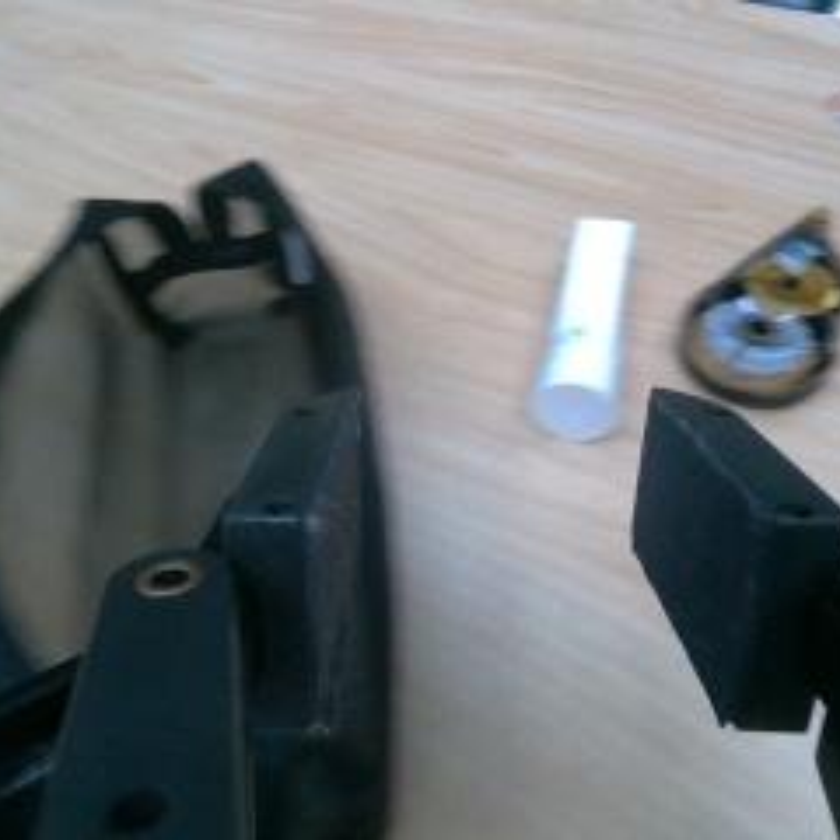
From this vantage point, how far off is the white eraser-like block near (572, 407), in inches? 9.1 inches
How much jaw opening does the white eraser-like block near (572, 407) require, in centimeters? 2.1 centimeters
